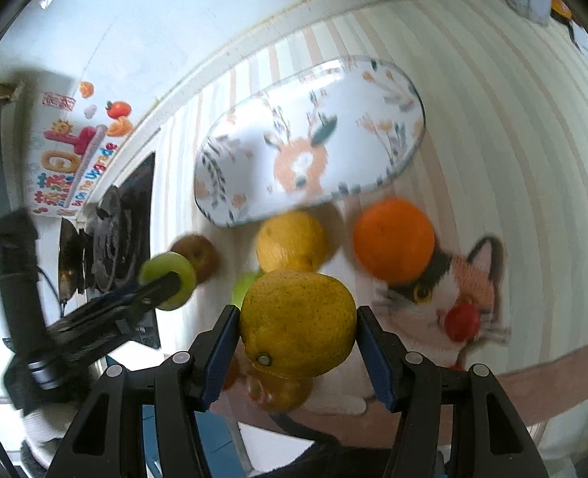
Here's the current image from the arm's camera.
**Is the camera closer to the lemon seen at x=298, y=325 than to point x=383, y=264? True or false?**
true

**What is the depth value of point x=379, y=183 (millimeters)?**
180 millimeters

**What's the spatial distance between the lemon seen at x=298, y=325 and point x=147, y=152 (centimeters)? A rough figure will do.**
55 centimeters

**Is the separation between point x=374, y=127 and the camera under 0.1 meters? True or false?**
false

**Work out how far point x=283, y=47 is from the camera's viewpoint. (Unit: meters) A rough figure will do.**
0.29 meters

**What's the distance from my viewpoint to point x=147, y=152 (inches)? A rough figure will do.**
18 inches

